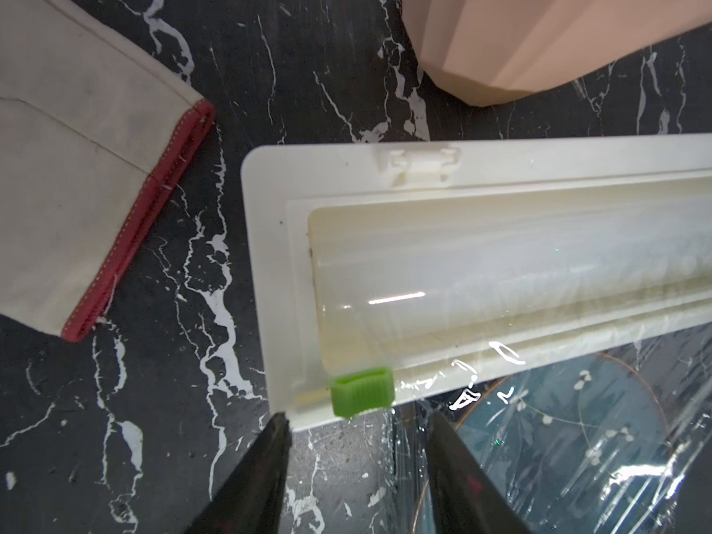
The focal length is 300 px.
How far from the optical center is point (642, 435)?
25.3cm

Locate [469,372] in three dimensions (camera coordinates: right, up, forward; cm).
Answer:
(4.5, -3.9, 11.8)

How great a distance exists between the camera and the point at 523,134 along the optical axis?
0.204 meters

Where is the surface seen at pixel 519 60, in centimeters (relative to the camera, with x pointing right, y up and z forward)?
(7.2, 8.5, 12.8)

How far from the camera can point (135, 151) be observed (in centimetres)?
14.4

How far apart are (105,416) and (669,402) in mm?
418

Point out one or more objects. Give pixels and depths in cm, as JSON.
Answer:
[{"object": "green slider", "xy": [362, 390], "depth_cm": 9.9}, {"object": "plate", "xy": [566, 416], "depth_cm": 23.0}, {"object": "plastic wrap", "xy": [628, 454], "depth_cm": 25.1}]

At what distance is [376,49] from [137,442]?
9.71 inches

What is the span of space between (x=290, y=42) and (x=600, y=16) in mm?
142

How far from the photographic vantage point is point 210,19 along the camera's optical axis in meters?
0.155

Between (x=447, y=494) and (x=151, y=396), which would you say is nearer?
(x=447, y=494)

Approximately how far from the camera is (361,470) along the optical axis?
0.195 meters

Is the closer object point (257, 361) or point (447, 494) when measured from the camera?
point (447, 494)

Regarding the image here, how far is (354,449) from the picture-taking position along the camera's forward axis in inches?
7.59

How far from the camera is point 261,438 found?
3.26 inches

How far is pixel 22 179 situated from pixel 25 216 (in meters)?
0.016

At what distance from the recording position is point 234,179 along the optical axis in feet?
0.539

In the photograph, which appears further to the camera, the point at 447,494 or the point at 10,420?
the point at 10,420
